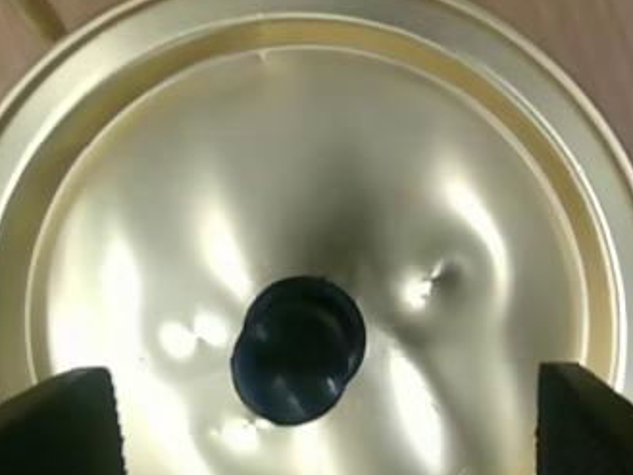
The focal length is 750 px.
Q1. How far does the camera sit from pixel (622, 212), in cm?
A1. 16.4 centimeters

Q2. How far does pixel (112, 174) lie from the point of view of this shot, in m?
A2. 0.185 meters

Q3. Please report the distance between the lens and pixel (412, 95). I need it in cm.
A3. 17.2 centimeters

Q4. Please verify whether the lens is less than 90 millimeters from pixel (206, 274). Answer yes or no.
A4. no

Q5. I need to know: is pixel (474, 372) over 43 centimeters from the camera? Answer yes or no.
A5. no

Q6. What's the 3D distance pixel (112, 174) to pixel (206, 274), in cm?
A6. 3.3 centimeters

